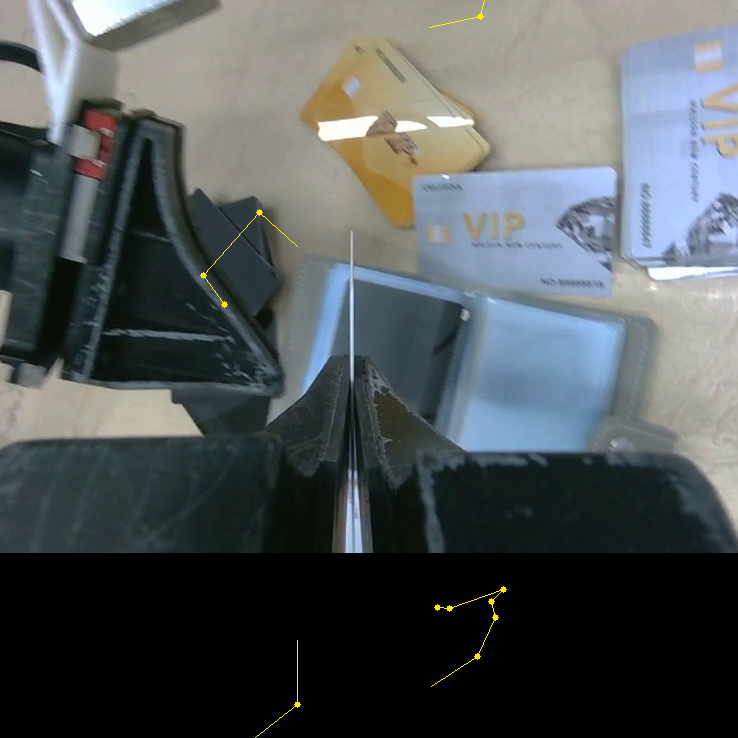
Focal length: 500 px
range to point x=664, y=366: 20 cm.
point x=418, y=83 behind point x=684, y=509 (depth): 21 cm.
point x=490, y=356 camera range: 23 cm.
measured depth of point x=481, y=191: 23 cm.
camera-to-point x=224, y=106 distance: 31 cm.
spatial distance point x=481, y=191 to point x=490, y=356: 7 cm.
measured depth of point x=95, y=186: 16 cm.
